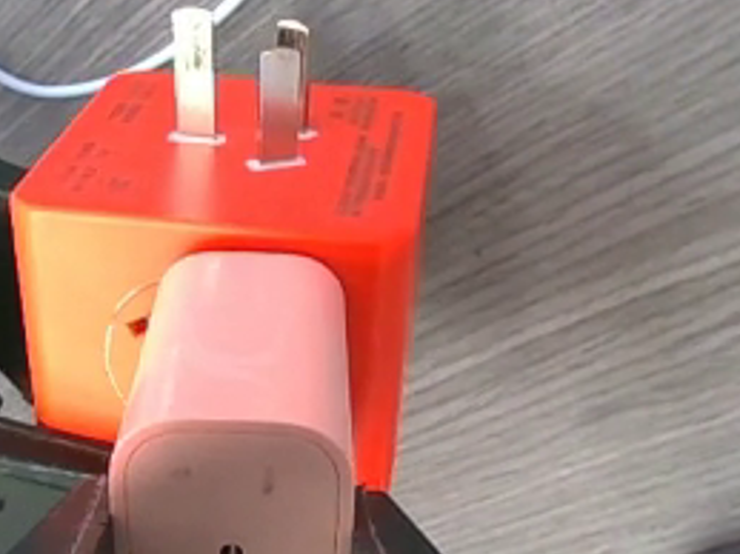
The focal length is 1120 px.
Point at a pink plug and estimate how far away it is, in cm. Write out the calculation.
Location: (232, 501)
Edge pixels: (110, 474), (355, 474)
Apparent span = 355 - 110 = 245 px
Physical span ≈ 2.8 cm
Distance from the camera = focal length · physical span / apparent span = 1120 · 2.8 / 245 = 12.8 cm
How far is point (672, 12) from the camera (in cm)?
20.3
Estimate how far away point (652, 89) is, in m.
0.207
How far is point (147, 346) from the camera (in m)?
0.142
